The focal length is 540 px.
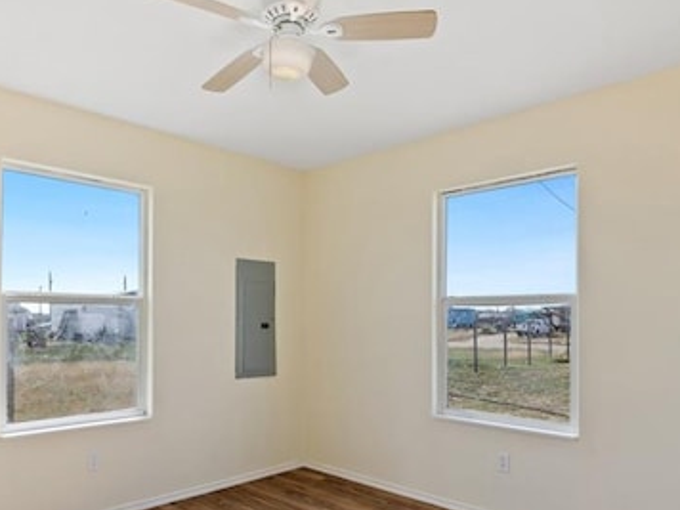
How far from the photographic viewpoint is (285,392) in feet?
14.6

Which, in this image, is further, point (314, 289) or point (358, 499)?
point (314, 289)

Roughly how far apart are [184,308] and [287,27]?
2241mm

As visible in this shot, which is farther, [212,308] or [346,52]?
[212,308]

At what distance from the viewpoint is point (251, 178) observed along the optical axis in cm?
439

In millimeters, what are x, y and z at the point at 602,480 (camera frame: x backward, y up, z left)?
(-3015, -1270, -1457)

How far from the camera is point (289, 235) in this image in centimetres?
468

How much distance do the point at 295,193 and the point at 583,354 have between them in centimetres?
265

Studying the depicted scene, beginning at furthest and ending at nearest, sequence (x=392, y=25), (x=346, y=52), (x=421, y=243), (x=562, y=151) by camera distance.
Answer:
(x=421, y=243) > (x=562, y=151) > (x=346, y=52) > (x=392, y=25)

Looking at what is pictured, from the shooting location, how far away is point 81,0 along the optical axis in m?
2.26

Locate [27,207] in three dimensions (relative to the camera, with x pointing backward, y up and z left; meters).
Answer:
(-3.15, 0.28, 1.91)

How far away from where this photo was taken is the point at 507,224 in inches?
145

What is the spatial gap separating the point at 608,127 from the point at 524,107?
19.9 inches

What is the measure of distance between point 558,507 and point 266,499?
1.91 m

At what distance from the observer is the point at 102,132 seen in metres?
3.46

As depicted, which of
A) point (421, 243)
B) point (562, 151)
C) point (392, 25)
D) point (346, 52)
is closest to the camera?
point (392, 25)

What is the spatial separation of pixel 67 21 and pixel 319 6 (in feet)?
3.69

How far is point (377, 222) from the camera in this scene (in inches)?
168

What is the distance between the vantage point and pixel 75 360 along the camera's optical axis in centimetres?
328

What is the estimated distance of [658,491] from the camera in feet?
9.30

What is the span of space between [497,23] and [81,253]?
2.70 m

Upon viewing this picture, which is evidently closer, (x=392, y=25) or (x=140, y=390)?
(x=392, y=25)

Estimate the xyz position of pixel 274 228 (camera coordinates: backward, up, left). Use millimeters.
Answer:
(-4545, 210, 572)
